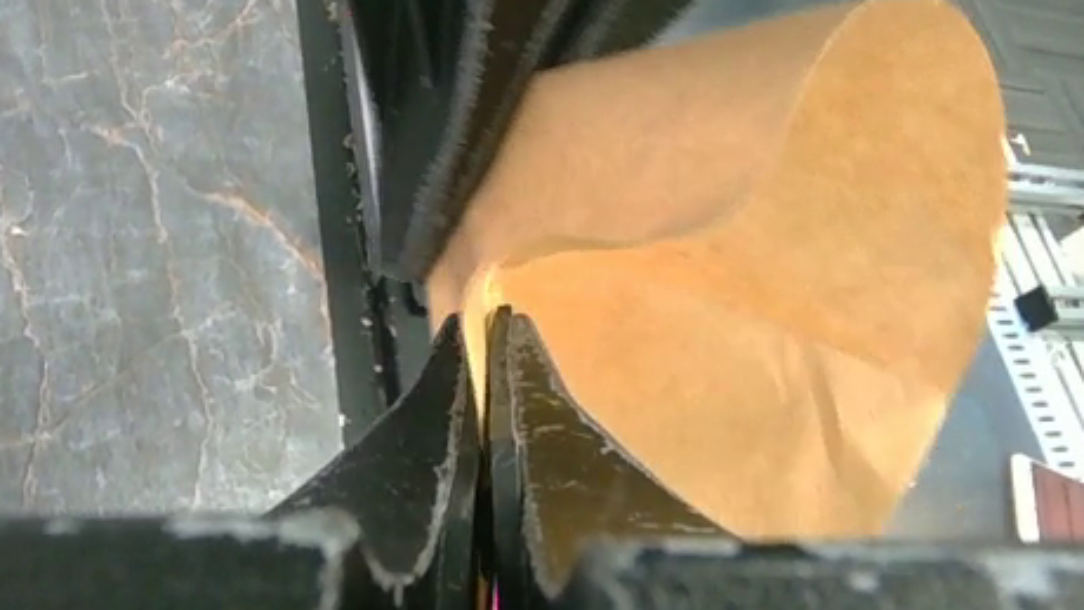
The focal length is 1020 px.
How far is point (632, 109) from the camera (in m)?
0.139
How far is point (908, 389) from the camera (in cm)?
15.2
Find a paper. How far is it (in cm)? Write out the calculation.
Location: (788, 288)
Edge pixels: (526, 99), (976, 340)
Size in pixels = sqrt((976 - 526)^2 + (340 - 99)^2) = 510 px
Real size: about 7.5 cm
Distance from the camera = focal length * real size / size in pixels = 1020 * 7.5 / 510 = 15.0 cm
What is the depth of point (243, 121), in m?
0.575
